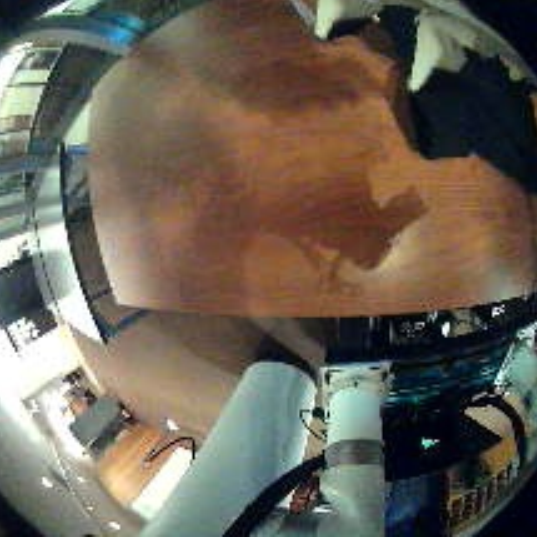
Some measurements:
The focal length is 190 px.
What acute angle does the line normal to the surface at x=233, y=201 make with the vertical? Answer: around 0°
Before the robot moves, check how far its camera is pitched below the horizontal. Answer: around 66°
